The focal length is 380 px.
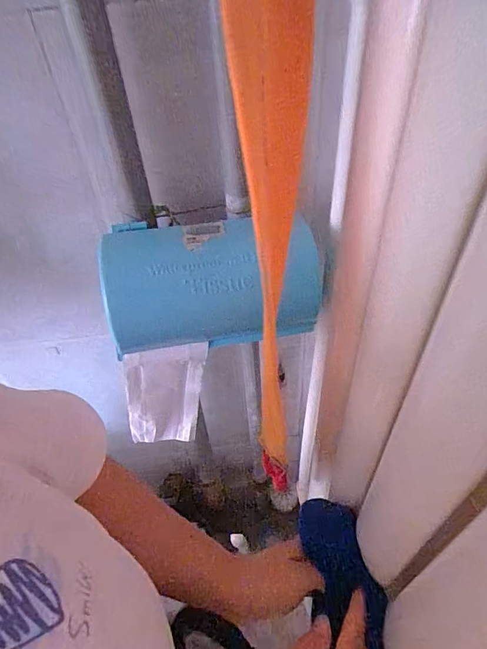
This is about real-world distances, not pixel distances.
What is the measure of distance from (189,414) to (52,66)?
17.57 inches

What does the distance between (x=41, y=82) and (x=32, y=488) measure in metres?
0.429

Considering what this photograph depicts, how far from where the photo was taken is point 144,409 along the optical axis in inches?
20.77

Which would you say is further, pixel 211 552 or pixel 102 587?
pixel 211 552

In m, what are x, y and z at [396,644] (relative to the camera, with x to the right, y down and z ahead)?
(0.114, 0.238, 0.284)

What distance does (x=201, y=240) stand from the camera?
16.89 inches

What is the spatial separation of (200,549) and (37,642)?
0.201 m

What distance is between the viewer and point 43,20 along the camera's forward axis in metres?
0.367

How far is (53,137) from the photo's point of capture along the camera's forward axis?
0.459m

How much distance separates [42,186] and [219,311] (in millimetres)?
291

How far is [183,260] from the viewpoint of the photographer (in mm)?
410

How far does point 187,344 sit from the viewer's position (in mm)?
462

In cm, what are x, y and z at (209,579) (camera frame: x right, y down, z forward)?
(-3.0, 22.9, 34.3)

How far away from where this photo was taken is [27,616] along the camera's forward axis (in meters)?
0.173

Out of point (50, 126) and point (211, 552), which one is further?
point (50, 126)

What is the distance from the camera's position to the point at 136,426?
0.542 metres

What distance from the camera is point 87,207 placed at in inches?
20.29

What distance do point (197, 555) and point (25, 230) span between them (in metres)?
0.463

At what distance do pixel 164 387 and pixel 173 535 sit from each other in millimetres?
193

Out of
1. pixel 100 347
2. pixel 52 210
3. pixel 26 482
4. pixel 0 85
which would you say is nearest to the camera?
pixel 26 482

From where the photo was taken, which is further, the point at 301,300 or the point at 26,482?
the point at 301,300

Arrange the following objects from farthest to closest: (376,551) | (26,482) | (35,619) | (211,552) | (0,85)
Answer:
(0,85) > (211,552) > (376,551) > (26,482) > (35,619)

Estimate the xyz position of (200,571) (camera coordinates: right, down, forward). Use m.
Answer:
(-0.039, 0.224, 0.346)
